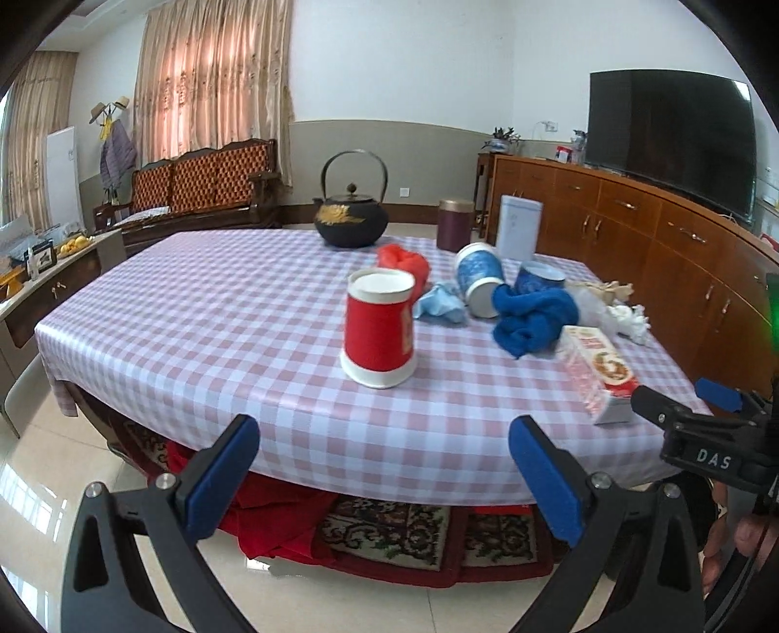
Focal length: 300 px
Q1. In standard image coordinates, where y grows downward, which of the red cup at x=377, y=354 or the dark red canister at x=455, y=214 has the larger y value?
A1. the red cup

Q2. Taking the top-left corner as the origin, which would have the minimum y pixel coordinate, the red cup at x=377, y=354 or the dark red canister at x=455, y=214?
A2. the dark red canister

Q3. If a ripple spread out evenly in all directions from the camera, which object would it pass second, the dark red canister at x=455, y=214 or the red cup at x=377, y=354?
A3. the dark red canister

